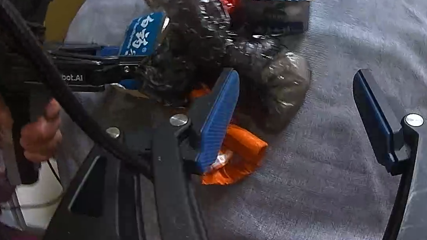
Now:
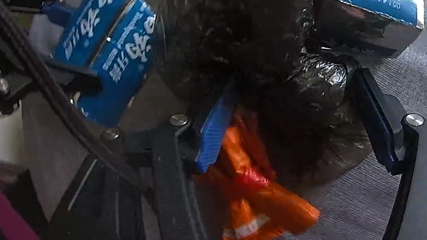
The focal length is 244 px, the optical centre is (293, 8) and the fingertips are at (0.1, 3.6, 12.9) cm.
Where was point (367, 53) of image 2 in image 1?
[287, 30]
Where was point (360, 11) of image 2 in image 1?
[264, 1]
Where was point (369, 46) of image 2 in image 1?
[284, 24]
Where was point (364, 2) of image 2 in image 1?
out of view
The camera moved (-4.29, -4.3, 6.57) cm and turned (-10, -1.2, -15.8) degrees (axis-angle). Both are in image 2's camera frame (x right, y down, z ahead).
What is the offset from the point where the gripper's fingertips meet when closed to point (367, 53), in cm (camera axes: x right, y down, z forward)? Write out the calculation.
Match in image 1: (287, 30)
Lens distortion: small
With the camera's turn undone = (287, 30) rotated by (10, 1.2, 15.8) degrees = (292, -14)
Parallax in x = 292 - 367 = -75 px
Pixels from centre = 292 - 293 = -1 px
Depth = (focal length * move right - pixels from centre * move ahead) / parallax = (244 * (-4.29) - (-1) * 6.57) / (-75) = (-1046.76 - (-6.57)) / (-75) = -1040.19 / (-75) = 13.9 cm
Right of the camera ~ 4.4 cm
Down from the camera ~ 2.7 cm
From the fingertips = (right, down, depth) - fingertips = (4.4, 2.7, 13.9) - (0.1, 3.6, 12.9) = (4.3, -0.9, 1.0) cm
Between the fingers? maybe
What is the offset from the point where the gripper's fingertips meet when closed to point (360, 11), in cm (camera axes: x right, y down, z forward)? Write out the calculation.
Match in image 1: (264, 1)
Lens distortion: small
With the camera's turn undone = (264, 1) rotated by (10, 1.2, 15.8) degrees = (278, -49)
Parallax in x = 278 - 360 = -82 px
Pixels from centre = 278 - 293 = -15 px
Depth = (focal length * move right - pixels from centre * move ahead) / parallax = (244 * (-4.29) - (-15) * 6.57) / (-82) = (-1046.76 - (-98.55)) / (-82) = -948.21 / (-82) = 11.6 cm
Right of the camera = (x - centre x) * depth / focal length = (360 - 293) * 11.6 / 244 = 3.2 cm
Down from the camera = (y - centre y) * depth / focal length = (11 - 8) * 11.6 / 244 = 0.1 cm
From the fingertips = (right, down, depth) - fingertips = (3.2, 0.1, 11.6) - (0.1, 3.6, 12.9) = (3.1, -3.5, -1.3) cm
Between the fingers? no
